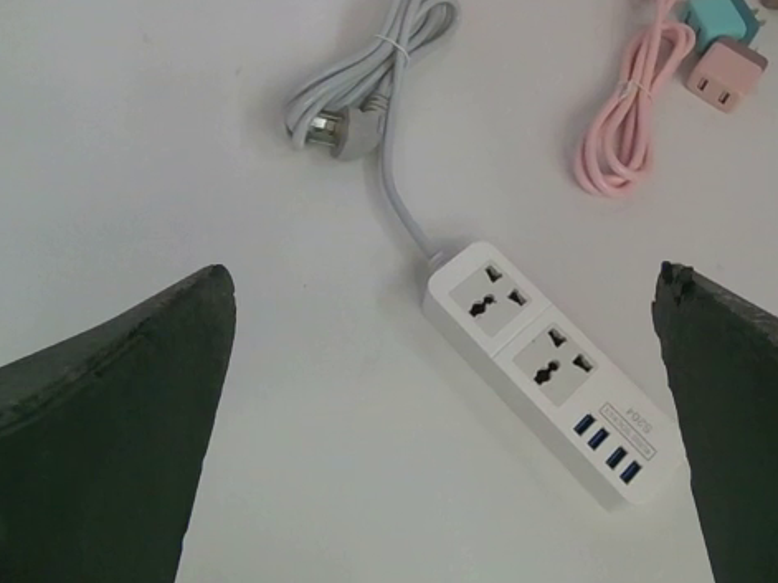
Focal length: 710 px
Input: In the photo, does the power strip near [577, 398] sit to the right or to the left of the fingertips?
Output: Right.
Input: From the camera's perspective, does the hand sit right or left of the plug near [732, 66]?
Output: Left.
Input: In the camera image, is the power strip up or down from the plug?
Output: Down.
